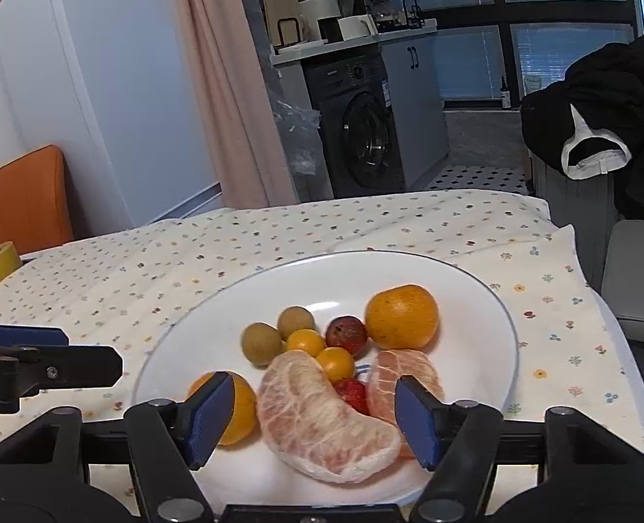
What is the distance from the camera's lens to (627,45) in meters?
0.828

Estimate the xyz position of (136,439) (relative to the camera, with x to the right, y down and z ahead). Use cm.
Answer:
(-3.6, 3.4, 7.5)

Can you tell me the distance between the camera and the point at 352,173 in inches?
72.18

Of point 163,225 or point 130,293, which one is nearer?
point 130,293

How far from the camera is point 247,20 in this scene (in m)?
1.209

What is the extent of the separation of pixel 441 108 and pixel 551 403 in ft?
8.537

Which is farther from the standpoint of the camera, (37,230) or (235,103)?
(235,103)

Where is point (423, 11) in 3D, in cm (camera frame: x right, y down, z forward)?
(63.3, -156.0, 240.4)

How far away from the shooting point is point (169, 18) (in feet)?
3.520

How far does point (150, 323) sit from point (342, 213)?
0.774 feet

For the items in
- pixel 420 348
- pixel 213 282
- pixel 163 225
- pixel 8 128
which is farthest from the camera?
pixel 8 128

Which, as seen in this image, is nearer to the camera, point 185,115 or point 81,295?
point 81,295

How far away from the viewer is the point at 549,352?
0.757 ft

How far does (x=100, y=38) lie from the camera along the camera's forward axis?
36.15 inches

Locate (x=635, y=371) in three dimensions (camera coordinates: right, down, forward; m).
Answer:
(0.173, 0.058, 0.194)

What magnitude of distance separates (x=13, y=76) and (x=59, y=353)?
140.8 cm

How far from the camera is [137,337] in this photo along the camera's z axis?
0.344 m

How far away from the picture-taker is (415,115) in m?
2.263

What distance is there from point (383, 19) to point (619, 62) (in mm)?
1740

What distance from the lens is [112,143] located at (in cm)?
100.1

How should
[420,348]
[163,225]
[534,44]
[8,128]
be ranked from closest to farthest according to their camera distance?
[420,348], [163,225], [8,128], [534,44]

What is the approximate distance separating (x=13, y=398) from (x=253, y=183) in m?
1.245

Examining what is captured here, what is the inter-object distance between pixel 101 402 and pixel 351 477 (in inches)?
7.81
